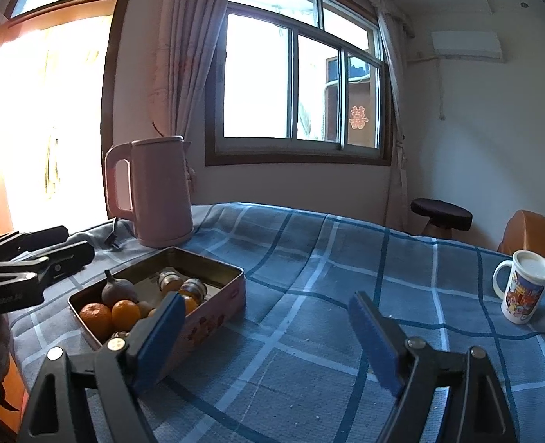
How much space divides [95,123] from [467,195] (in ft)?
9.772

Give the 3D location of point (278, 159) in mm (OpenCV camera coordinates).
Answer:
(40, -388, 1477)

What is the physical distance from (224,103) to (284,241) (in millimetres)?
1075

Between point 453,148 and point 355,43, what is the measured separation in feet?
4.688

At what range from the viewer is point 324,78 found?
164.1 centimetres

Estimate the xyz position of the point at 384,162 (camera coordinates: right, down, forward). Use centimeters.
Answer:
(112.1, -59.1, 216.6)

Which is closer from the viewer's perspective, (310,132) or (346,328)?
(346,328)

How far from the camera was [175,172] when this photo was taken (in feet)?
1.515

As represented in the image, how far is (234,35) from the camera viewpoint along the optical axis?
1.142 metres

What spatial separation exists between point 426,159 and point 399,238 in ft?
7.650

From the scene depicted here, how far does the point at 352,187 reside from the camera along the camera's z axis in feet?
6.464

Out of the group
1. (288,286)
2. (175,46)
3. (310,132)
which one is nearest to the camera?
(288,286)

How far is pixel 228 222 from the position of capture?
1.749 feet

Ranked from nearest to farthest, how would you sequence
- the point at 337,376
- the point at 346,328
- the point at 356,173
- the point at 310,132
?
the point at 337,376, the point at 346,328, the point at 310,132, the point at 356,173

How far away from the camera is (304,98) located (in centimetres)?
158.6

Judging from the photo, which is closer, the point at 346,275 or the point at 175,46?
the point at 346,275

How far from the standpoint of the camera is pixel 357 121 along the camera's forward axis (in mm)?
2005

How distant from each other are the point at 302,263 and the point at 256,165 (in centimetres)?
108.2

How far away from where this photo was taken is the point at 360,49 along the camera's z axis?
1.657 meters

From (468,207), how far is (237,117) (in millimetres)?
2273

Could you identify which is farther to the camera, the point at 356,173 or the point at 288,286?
the point at 356,173

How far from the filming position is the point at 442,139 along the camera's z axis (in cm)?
191.8

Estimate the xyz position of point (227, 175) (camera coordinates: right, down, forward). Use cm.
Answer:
(-25.0, -26.0, 131.9)
